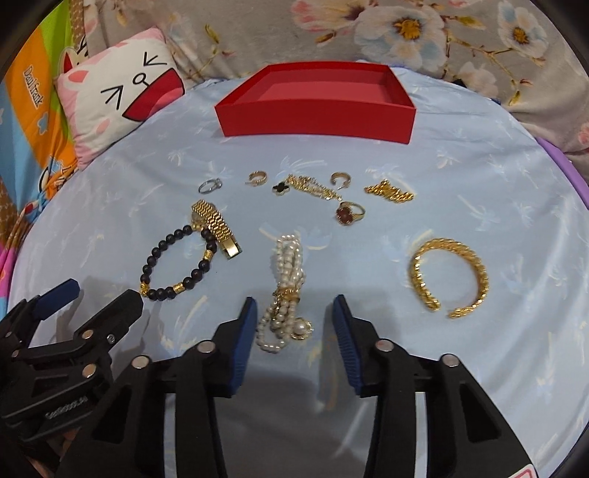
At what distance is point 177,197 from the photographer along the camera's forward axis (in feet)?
0.67

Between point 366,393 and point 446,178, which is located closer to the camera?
point 366,393

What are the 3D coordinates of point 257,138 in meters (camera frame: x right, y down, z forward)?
(-0.048, -0.134, 0.256)

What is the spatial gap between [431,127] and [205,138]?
330 millimetres

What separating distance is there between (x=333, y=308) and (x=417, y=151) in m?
0.21

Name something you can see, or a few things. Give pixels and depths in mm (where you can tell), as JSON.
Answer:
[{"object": "red box", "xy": [316, 107], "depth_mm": 217}, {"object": "pearl bracelet", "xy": [285, 294]}]

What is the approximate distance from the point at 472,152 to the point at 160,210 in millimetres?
384

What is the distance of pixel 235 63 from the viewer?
0.45 metres

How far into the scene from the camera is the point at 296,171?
20.7cm

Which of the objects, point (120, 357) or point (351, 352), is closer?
point (351, 352)

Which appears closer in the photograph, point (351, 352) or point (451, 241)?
point (351, 352)

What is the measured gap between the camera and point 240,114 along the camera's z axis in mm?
240

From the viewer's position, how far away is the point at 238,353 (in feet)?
0.26

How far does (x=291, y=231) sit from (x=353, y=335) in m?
0.10

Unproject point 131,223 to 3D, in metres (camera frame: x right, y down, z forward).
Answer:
(-0.171, -0.025, 0.191)

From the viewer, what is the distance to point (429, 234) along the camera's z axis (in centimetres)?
15.0

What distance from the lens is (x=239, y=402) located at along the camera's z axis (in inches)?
3.86

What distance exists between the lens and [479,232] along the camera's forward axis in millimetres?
146
